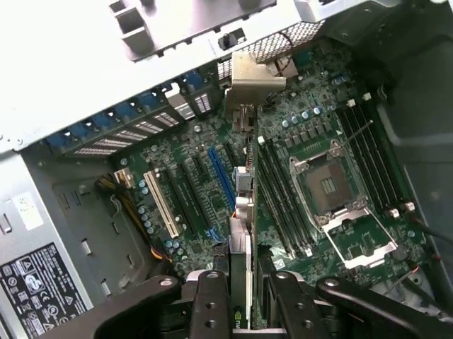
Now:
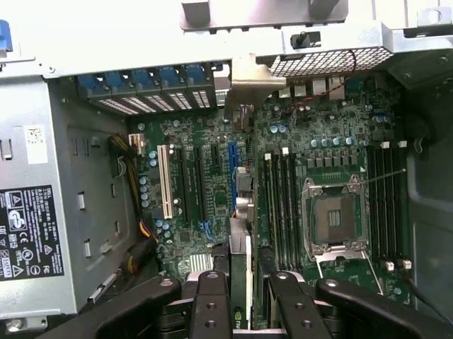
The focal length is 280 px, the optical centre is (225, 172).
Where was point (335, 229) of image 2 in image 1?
[332, 195]
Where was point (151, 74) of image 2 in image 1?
[111, 114]
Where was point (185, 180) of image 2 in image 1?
[179, 197]
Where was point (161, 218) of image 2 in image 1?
[169, 239]
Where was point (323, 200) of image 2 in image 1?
[312, 172]
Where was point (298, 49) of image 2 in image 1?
[228, 49]
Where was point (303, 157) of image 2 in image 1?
[280, 139]
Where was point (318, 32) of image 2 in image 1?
[241, 28]
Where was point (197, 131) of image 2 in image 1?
[175, 149]
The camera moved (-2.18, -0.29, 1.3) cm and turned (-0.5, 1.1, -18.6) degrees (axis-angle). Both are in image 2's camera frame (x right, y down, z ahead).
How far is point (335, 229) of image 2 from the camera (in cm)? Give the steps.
Match in image 1: (332, 195)
Lens distortion: small
With the camera's turn undone = (332, 195) rotated by (0.5, -1.1, 18.6) degrees = (313, 224)
Parallax in x = 313 − 335 = -22 px
Pixels from centre = 313 − 225 = 88 px
Depth = (focal length × move right − pixels from centre × move ahead) / parallax = (280 × (-2.18) − 88 × 1.3) / (-22) = (-610.4 − 114.4) / (-22) = -724.8 / (-22) = 32.9 cm
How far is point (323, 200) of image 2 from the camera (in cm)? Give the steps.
Match in image 1: (312, 172)
Lens distortion: small
With the camera's turn undone = (312, 172) rotated by (0.5, -1.1, 18.6) degrees = (302, 196)
Parallax in x = 302 − 323 = -21 px
Pixels from centre = 302 − 225 = 77 px
Depth = (focal length × move right − pixels from centre × move ahead) / parallax = (280 × (-2.18) − 77 × 1.3) / (-21) = (-610.4 − 100.1) / (-21) = -710.5 / (-21) = 33.8 cm
